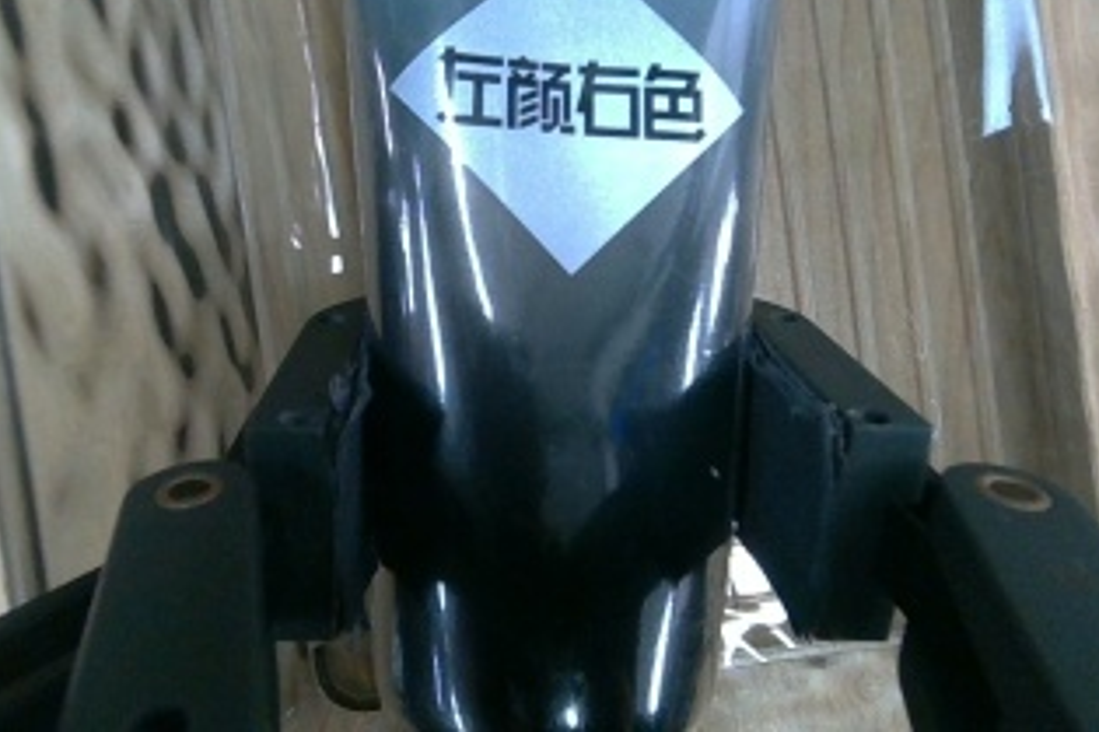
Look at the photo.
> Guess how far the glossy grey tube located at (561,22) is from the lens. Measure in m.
0.072 m
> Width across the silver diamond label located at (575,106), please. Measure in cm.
2.4 cm
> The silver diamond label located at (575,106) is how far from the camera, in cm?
7.2 cm
